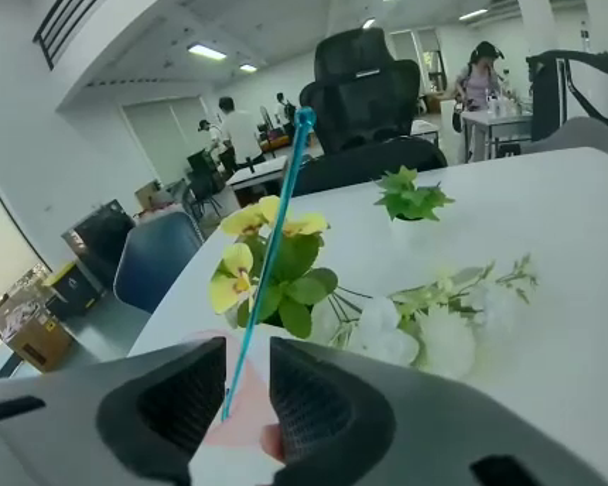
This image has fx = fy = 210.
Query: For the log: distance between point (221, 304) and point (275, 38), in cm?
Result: 496.0 cm
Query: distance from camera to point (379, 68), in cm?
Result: 62.6 cm
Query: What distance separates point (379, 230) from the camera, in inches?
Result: 13.1 in
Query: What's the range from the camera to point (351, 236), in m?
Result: 0.341 m
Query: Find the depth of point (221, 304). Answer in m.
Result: 0.138 m
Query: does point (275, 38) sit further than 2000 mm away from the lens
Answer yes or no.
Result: yes
